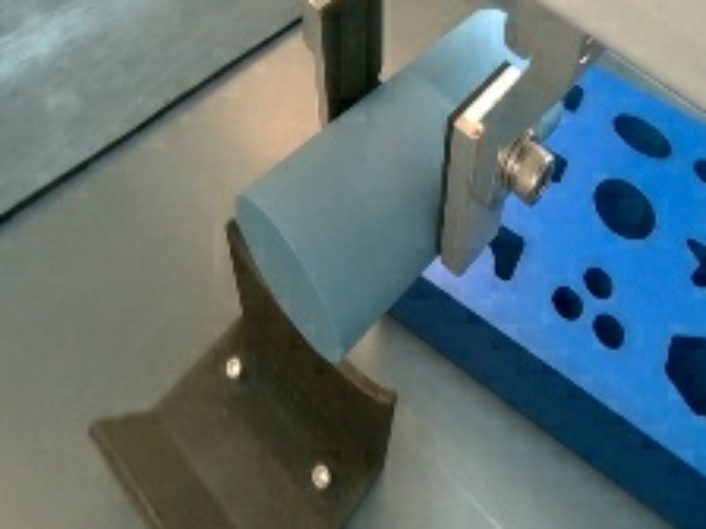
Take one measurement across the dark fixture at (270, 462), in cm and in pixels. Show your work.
Physical span ≈ 12.2 cm
Opposite edges: (167, 393), (347, 515)
Span in pixels = sqrt((347 - 167)^2 + (515 - 393)^2) = 217 px
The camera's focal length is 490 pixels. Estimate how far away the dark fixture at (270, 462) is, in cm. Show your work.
Distance = focal length * physical span / span in pixels = 490 * 12.2 / 217 = 27.5 cm
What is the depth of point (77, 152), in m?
0.369
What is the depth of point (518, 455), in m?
0.304
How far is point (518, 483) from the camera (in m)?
0.296
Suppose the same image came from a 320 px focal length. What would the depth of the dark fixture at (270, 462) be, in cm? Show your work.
Distance = focal length * physical span / span in pixels = 320 * 12.2 / 217 = 18.0 cm
